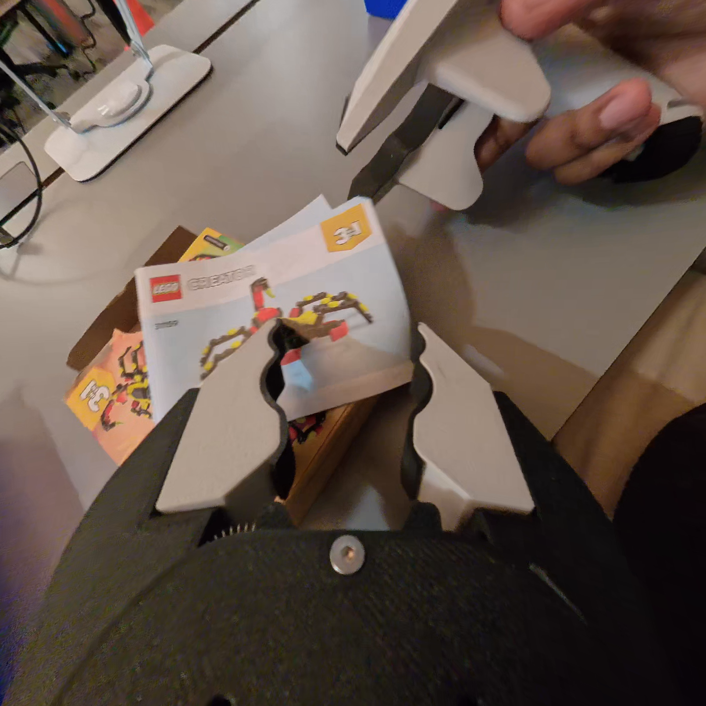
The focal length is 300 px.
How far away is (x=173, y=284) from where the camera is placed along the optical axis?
178 millimetres

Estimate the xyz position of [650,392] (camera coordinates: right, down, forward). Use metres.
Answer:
(0.191, 0.025, 0.191)

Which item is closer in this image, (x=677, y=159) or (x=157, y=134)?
(x=677, y=159)

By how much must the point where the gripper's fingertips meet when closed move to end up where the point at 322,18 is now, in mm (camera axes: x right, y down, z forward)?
(-36, -382, 198)

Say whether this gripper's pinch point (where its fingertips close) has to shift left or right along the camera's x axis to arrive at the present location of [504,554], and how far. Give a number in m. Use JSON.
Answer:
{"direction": "right", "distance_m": 0.027}

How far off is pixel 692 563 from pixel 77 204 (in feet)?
1.866

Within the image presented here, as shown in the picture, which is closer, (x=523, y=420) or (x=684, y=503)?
(x=523, y=420)

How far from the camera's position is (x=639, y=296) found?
0.535ft

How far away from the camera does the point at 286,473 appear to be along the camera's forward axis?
0.241 feet

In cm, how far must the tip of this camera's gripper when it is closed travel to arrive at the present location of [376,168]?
8.8

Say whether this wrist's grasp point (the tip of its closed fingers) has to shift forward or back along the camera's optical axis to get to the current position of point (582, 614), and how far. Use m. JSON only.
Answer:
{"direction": "back", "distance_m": 0.106}

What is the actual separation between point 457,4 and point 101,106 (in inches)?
20.02

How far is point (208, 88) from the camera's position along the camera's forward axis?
1.181 feet

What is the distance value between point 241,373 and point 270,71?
411mm

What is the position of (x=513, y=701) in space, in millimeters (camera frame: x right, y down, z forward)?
(20, 43, 37)

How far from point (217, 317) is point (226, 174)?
8.11 inches

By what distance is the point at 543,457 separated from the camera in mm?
71

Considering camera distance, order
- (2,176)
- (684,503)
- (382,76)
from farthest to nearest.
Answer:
(2,176) > (684,503) > (382,76)

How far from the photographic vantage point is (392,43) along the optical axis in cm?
9.9

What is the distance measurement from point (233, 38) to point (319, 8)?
119 millimetres

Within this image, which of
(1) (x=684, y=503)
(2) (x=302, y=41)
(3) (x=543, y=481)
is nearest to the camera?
(3) (x=543, y=481)

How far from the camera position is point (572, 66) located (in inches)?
5.38

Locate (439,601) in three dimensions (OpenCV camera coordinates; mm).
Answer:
(13, 38, 45)

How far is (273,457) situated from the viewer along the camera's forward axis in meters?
0.070

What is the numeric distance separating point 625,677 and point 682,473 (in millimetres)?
166

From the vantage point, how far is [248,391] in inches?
3.56

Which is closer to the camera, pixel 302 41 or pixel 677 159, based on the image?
pixel 677 159
